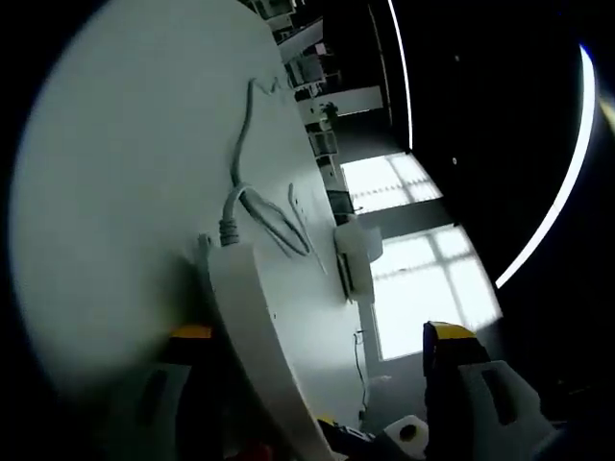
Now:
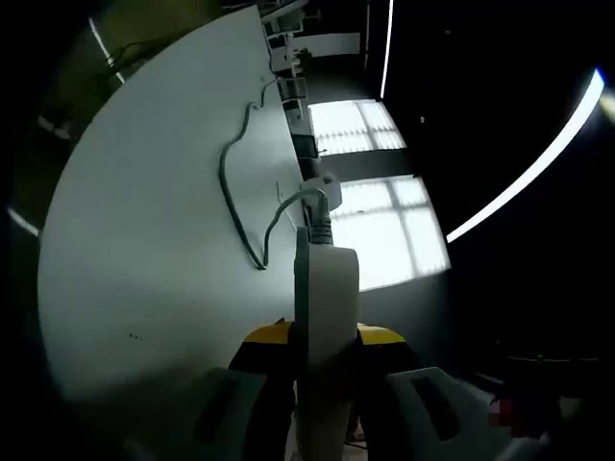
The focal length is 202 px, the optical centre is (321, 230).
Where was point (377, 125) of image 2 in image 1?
[410, 178]
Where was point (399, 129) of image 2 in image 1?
[432, 178]
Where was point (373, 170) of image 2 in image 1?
[412, 225]
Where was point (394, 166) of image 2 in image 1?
[433, 218]
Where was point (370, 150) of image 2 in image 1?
[407, 204]
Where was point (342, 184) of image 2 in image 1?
[381, 242]
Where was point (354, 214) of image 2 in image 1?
[396, 273]
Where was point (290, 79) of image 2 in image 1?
[319, 133]
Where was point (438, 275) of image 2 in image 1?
[490, 326]
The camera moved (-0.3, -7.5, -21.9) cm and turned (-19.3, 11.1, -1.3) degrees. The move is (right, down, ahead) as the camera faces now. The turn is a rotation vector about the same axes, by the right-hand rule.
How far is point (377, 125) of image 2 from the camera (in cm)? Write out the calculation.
Same point in image 1: (410, 178)
Lens distortion: too large to triangulate
Depth ≈ 373.4 cm
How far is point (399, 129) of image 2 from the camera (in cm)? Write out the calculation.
Same point in image 1: (432, 178)
Lens distortion: too large to triangulate
Depth ≈ 355.8 cm
